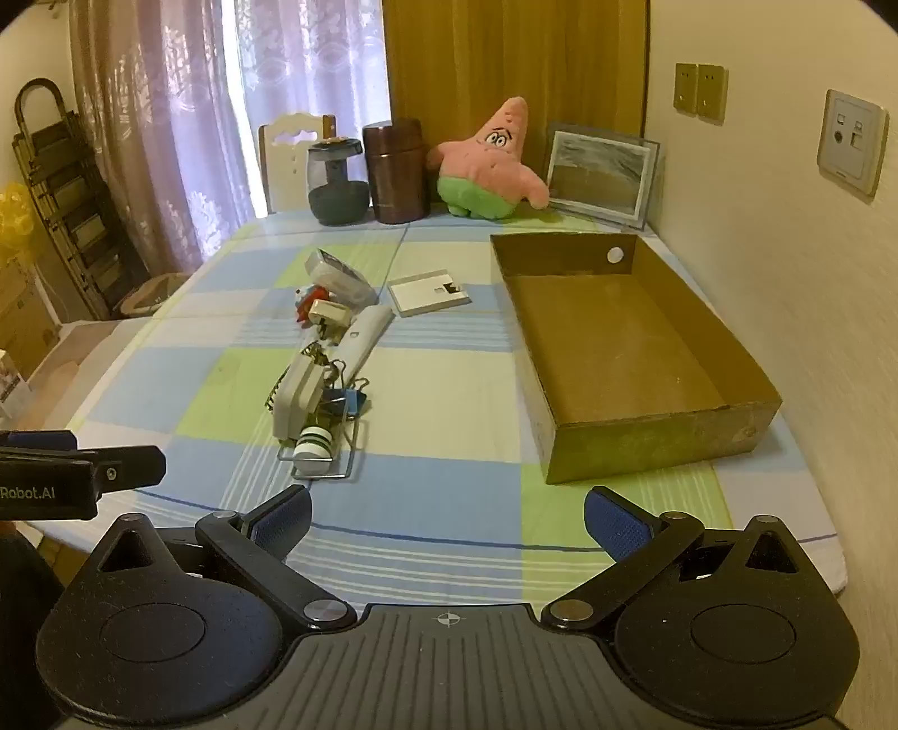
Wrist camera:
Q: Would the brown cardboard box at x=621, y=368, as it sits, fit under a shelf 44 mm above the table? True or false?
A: false
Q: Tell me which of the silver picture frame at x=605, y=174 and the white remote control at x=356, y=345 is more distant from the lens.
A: silver picture frame
